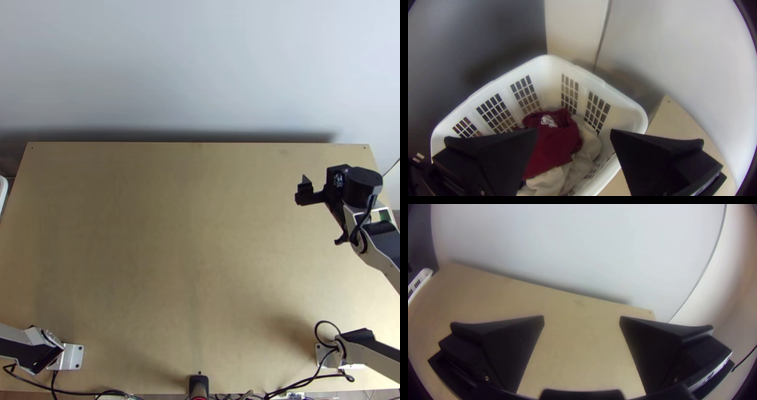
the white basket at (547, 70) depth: 43.8 centimetres
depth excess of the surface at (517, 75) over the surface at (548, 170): 10.4 centimetres
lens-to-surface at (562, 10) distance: 64.0 centimetres
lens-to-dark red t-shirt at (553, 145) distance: 31.5 centimetres
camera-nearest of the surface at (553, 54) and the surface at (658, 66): the surface at (658, 66)
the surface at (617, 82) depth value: 62.6 centimetres
